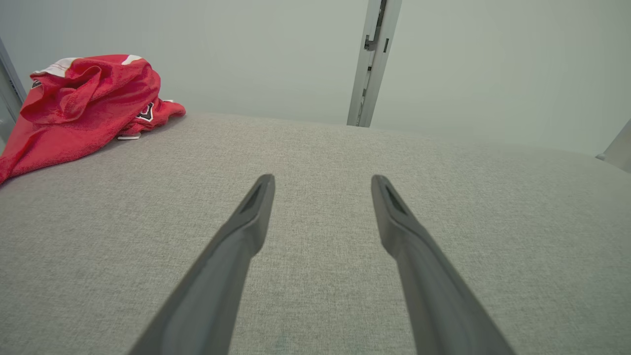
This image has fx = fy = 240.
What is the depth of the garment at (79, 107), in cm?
30.3
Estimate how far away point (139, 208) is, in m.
0.230
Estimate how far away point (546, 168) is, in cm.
39.7
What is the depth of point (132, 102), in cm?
32.9
